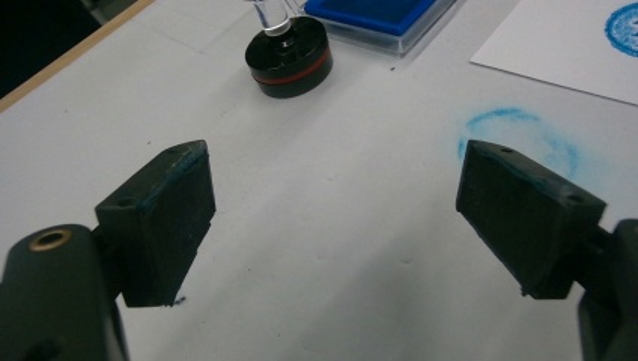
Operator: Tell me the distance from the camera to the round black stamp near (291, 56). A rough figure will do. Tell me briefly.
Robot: Around 19 cm.
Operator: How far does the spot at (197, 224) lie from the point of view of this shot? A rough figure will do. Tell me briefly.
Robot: Maybe 9 cm.
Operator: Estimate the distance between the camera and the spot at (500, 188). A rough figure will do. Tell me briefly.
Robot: The spot at (500, 188) sits about 9 cm away.
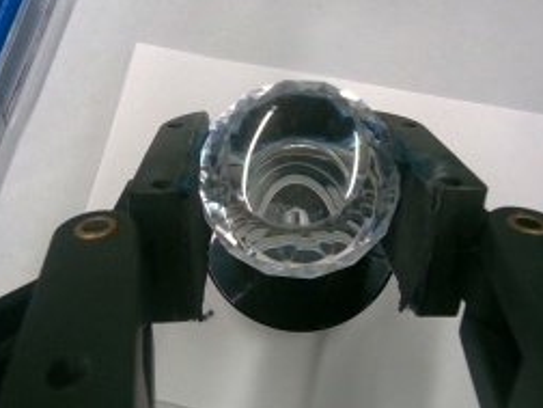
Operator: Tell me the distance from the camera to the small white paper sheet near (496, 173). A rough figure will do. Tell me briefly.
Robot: Around 14 cm.
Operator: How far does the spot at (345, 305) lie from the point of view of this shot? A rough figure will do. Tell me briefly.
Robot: Maybe 11 cm.
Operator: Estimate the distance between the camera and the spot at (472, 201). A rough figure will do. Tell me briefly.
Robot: The spot at (472, 201) sits about 8 cm away.
